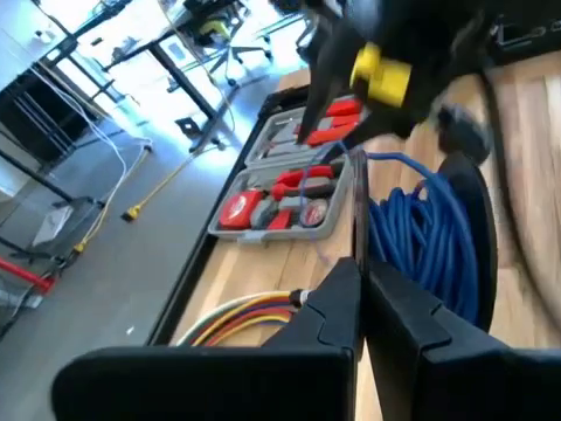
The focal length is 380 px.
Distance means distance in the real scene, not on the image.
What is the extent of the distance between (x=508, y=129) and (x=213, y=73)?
3625mm

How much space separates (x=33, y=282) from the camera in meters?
2.89

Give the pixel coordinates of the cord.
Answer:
(422,239)

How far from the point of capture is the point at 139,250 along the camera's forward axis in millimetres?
2536

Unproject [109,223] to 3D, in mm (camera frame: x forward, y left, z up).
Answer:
(3074, 1313, -105)

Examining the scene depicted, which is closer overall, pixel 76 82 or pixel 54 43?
pixel 54 43

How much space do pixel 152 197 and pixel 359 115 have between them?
2.62 metres

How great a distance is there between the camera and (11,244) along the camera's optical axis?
121.86 inches

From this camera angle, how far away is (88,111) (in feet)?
14.94

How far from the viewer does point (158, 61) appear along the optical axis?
2.81 meters

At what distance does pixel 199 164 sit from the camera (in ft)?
9.48

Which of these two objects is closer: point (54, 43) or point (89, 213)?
point (89, 213)

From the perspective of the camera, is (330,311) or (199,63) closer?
(330,311)

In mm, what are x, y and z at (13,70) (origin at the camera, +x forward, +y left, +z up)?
(3622, 2360, 1243)

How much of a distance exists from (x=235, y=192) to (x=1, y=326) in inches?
121.86

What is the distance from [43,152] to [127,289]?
289.7 centimetres

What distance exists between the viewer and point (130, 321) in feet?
6.88

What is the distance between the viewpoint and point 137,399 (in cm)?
3.8
